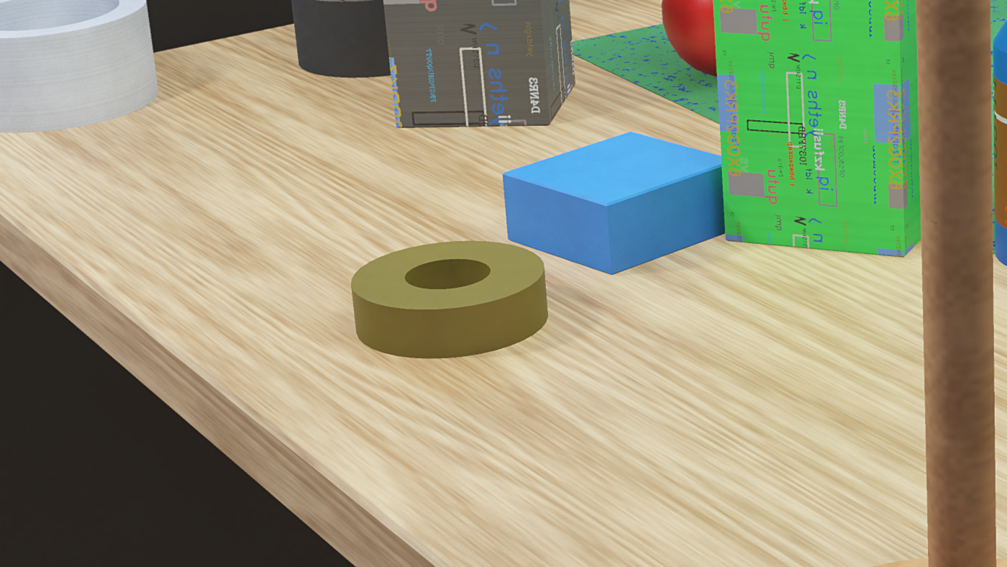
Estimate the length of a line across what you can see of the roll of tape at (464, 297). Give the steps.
Actual size ≈ 7.1 cm
Opposite edges: (353, 308), (546, 290)
Apparent size = sqrt((546 - 353)^2 + (308 - 290)^2) = 194 px
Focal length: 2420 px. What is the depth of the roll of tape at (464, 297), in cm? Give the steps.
Depth = focal length * actual size / apparent size = 2420 * 7.1 / 194 = 88.6 cm
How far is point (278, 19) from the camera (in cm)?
147.7
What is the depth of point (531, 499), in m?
0.753
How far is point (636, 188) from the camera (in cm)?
93.8
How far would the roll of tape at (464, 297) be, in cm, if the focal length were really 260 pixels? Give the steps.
Depth = focal length * actual size / apparent size = 260 * 7.1 / 194 = 9.5 cm
